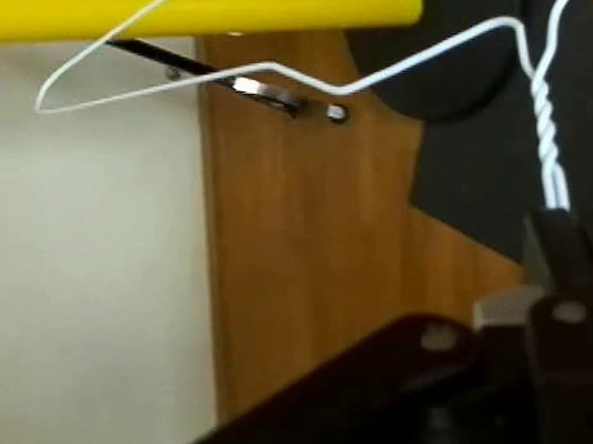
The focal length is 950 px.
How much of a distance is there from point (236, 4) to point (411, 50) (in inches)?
15.32

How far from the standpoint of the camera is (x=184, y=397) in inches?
80.89

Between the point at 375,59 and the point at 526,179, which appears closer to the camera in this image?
the point at 526,179

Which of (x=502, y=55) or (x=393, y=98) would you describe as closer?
(x=502, y=55)

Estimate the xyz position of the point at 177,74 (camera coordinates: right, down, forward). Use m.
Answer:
(-0.238, -0.303, 1.943)

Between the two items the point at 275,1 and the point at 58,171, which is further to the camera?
the point at 58,171

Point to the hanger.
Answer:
[547,131]

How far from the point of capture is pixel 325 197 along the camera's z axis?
1.753 metres

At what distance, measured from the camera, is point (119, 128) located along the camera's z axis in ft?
6.131

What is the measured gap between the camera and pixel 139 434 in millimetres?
1988

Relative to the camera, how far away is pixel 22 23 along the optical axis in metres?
0.995

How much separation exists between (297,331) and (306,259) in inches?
6.26

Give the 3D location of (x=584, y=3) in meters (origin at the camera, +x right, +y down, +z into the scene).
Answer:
(0.391, -0.298, 1.235)

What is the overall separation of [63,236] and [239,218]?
1.132 feet

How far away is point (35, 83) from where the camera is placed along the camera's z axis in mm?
1751

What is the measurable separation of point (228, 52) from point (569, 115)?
809mm

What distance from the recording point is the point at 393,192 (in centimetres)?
161.3

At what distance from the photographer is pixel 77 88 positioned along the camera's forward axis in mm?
1803
